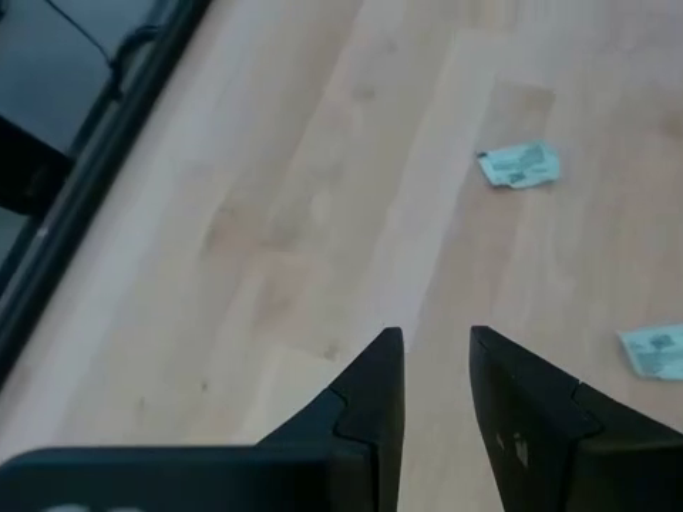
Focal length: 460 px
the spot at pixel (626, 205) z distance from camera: 30.0 centimeters
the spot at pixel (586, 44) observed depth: 34.9 centimeters
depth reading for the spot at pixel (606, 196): 30.6 centimeters
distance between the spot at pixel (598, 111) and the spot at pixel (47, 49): 231.0 centimeters
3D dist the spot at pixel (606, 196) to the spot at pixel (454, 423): 18.8 centimeters
